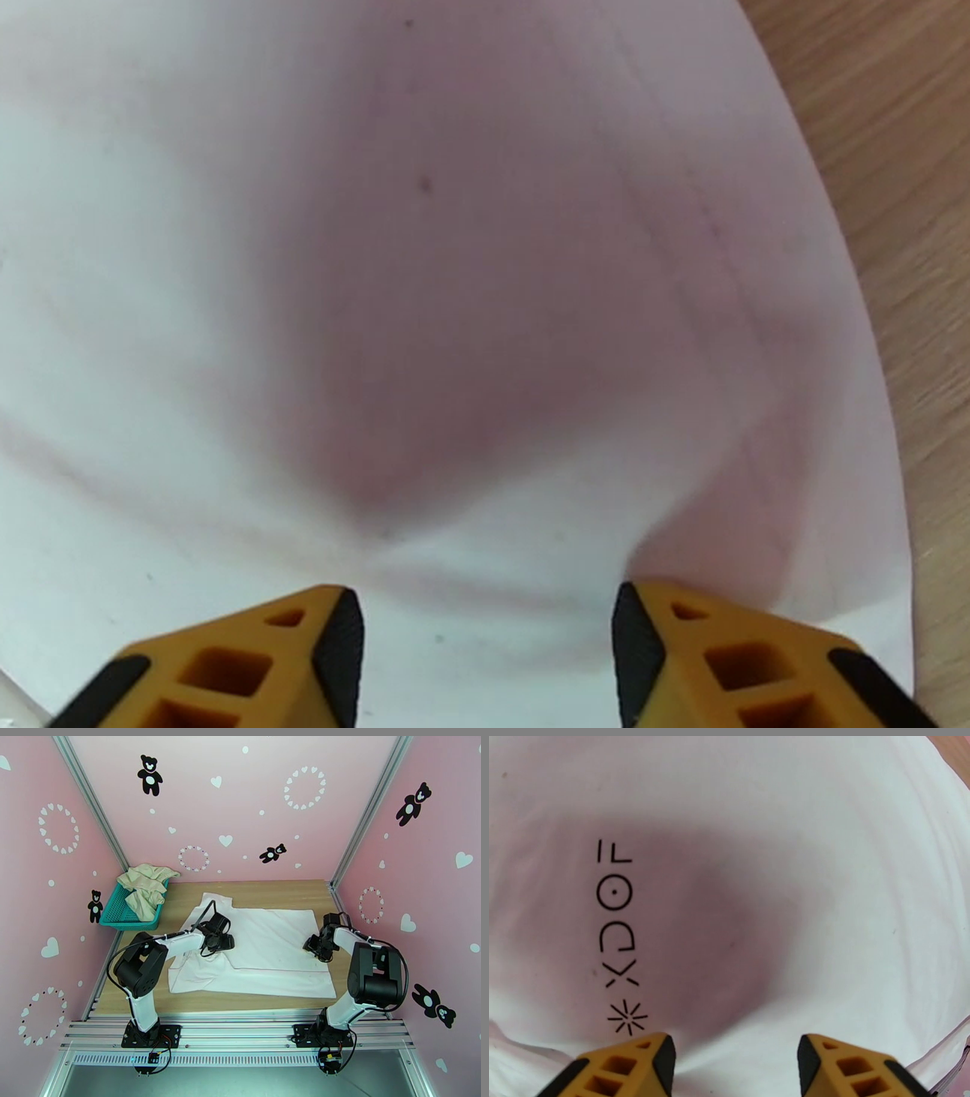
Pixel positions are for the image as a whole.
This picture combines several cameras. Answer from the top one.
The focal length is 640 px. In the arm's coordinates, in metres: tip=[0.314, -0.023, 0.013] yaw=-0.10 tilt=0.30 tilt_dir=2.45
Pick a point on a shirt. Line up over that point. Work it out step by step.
Shirt: pixel (161, 202)
Spot straight below the gripper: (508, 580)
Gap right in the picture: about -0.054 m
Gap up in the picture: about 0.062 m
Picture right, in the arm's axes = (cos(yaw), sin(yaw)) = (cos(-0.10), sin(-0.10)) = (0.995, -0.100)
Picture up, in the arm's axes = (-sin(yaw), cos(yaw)) = (0.100, 0.995)
Move = gap right * picture right + gap up * picture up = -0.054 * (0.995, -0.100) + 0.062 * (0.100, 0.995) = (-0.048, 0.067) m
Target = tip + move = (0.314, -0.023) + (-0.048, 0.067) = (0.266, 0.044) m
Length of the move = sqrt((-0.048)^2 + 0.067^2) = 0.082 m
Lined up to begin with (within 0.02 m)? 0.082 >= 0.02, so no
